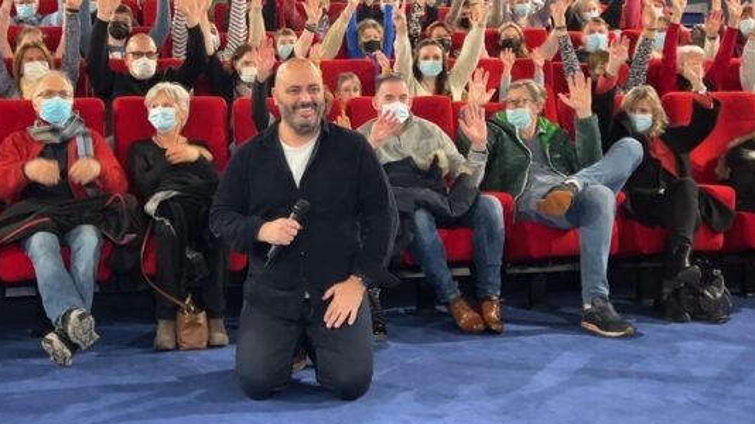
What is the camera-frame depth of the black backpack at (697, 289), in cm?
364.6
